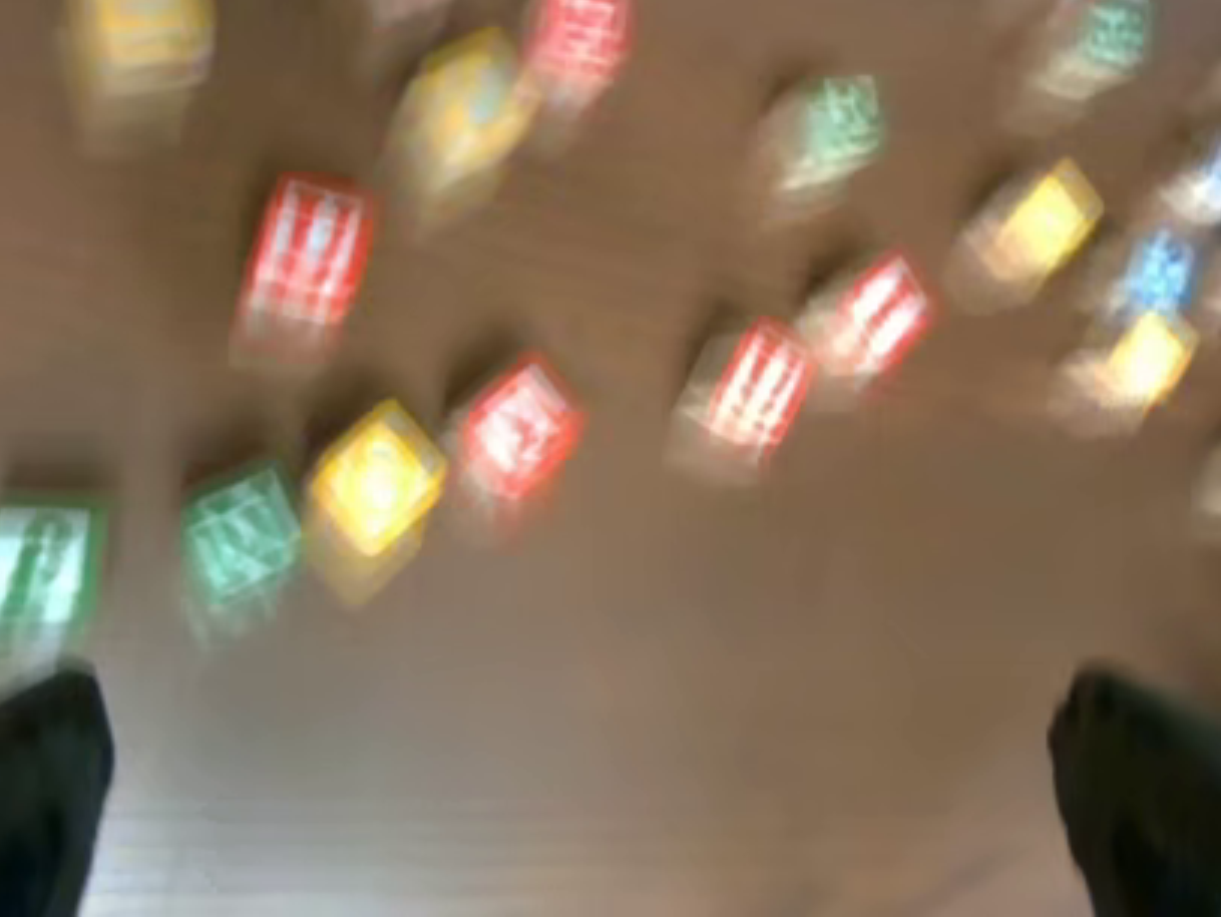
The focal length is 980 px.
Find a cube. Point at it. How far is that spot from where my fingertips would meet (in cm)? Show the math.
Where the fingertips would meet: pixel (563, 722), depth: about 9.5 cm
Cube: pixel (314, 236), depth: about 29.3 cm
Ahead = object depth - fingertip depth = 29.3 - 9.5 = 19.8 cm
Right of the fingertips: about -7.7 cm
Down from the fingertips: about -7.6 cm
Straight-line distance = sqrt(ahead^2 + right^2 + down^2) = sqrt(19.8^2 + (-7.7)^2 + (-7.6)^2) = 22.6 cm
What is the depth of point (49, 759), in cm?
8.6
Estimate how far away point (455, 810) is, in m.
0.32
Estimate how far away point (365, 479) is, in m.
0.29
